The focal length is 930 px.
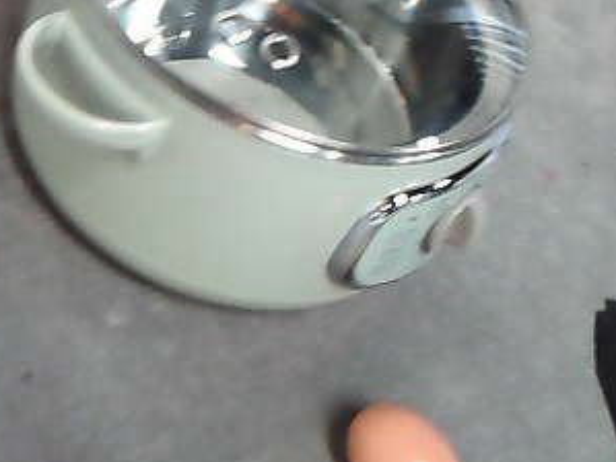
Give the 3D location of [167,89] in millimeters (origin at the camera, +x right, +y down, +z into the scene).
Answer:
(-55, -55, 361)

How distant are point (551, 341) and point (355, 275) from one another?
16.8cm

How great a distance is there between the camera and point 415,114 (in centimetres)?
52.0

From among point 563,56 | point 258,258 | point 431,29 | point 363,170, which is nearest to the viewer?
point 363,170

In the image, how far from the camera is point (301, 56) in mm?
546

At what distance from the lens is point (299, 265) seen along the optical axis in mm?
422

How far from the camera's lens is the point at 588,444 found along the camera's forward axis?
0.511 m

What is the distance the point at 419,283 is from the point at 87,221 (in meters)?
0.197

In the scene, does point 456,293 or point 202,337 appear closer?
point 202,337

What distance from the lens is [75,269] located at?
45.8 centimetres

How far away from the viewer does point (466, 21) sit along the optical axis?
1.637 ft

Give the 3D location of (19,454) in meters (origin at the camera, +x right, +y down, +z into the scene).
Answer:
(-0.120, 0.093, 0.398)

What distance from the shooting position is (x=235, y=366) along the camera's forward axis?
1.509ft

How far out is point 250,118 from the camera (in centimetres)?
36.3

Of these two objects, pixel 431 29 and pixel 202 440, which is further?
pixel 431 29

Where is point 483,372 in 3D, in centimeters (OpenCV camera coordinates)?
(9.4, 7.5, 51.4)

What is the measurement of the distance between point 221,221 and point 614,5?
534 millimetres

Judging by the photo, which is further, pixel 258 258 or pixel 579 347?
pixel 579 347

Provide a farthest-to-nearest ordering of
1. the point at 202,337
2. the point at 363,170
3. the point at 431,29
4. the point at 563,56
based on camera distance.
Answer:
1. the point at 563,56
2. the point at 431,29
3. the point at 202,337
4. the point at 363,170

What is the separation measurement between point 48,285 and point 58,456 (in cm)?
8.4

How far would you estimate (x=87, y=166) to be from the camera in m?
0.407

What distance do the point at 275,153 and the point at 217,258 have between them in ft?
0.238

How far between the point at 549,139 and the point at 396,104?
0.550ft
